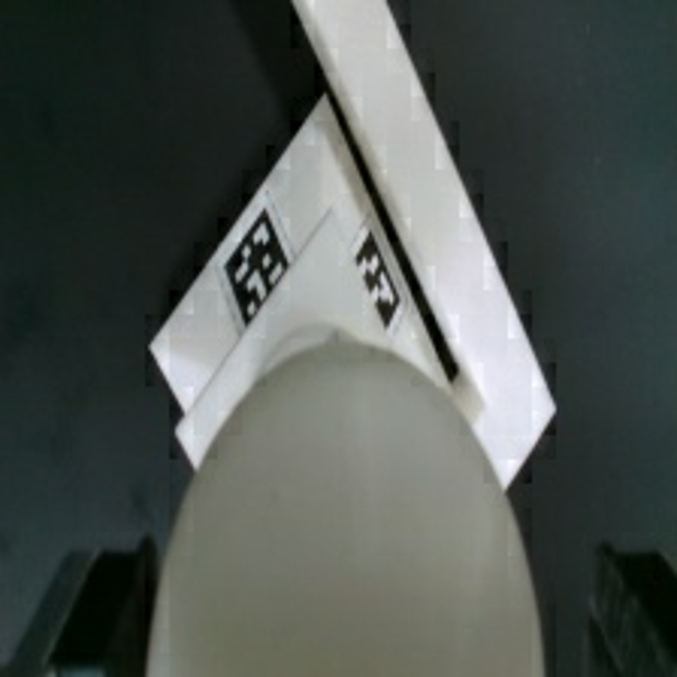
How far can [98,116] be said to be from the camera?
0.180 m

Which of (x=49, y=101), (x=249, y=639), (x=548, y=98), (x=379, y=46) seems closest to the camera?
(x=249, y=639)

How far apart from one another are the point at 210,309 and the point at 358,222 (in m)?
0.059

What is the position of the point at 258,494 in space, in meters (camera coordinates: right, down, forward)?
(-0.012, 0.012, 0.065)

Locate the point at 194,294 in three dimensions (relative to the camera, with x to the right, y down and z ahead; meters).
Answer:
(-0.057, -0.008, 0.183)

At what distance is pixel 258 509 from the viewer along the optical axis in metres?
0.065

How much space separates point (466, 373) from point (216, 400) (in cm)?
9.3

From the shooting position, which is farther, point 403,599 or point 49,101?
point 49,101

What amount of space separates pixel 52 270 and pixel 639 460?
0.834 feet

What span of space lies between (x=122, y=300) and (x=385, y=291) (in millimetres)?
103

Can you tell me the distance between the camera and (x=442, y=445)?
0.217 feet

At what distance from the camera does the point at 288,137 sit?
18.8cm

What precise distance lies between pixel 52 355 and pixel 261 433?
157 millimetres

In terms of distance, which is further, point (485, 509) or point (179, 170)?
point (179, 170)

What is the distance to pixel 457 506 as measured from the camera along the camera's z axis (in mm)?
65

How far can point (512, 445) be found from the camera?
181mm

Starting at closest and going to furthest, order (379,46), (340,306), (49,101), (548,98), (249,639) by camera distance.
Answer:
(249,639)
(340,306)
(379,46)
(49,101)
(548,98)

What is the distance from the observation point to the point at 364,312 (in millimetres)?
135

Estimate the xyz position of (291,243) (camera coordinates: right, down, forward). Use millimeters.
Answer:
(-19, -18, 174)

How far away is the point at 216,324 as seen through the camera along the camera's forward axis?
178 millimetres

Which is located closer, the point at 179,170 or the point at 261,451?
the point at 261,451

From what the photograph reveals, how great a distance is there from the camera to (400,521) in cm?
6.4

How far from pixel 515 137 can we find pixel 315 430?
0.161 m
